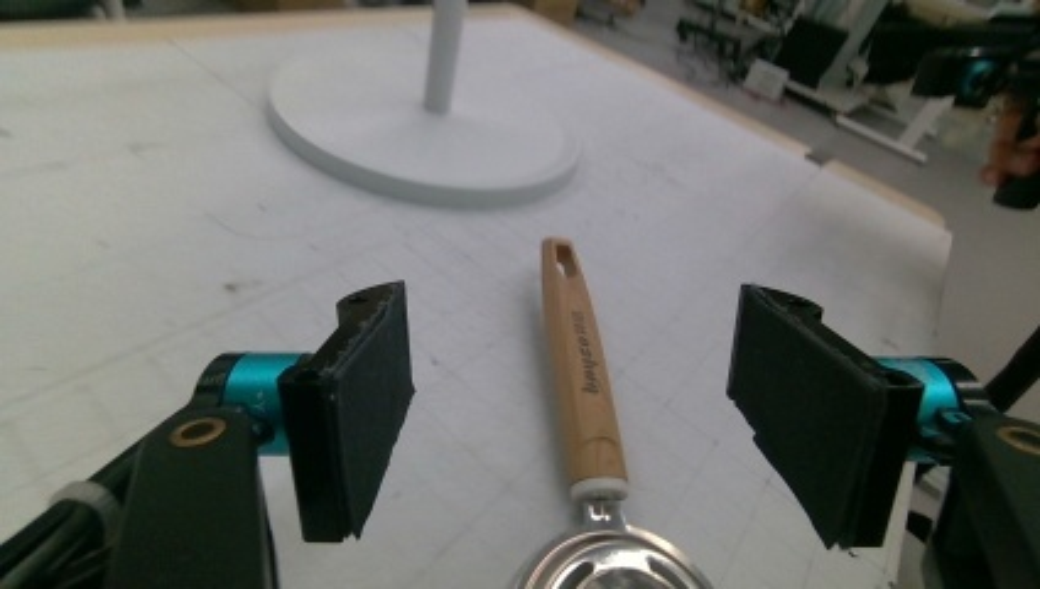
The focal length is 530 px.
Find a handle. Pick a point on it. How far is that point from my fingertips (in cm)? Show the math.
Where the fingertips would meet: pixel (565, 329), depth: about 11.4 cm
Handle: pixel (597, 472), depth: about 17.6 cm
Ahead = object depth - fingertip depth = 17.6 - 11.4 = 6.2 cm
Right of the fingertips: about 1.6 cm
Down from the fingertips: about 5.2 cm
Straight-line distance = sqrt(ahead^2 + right^2 + down^2) = sqrt(6.2^2 + 1.6^2 + 5.2^2) = 8.2 cm
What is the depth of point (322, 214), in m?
0.267
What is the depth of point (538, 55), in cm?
54.1
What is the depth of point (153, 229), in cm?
23.2
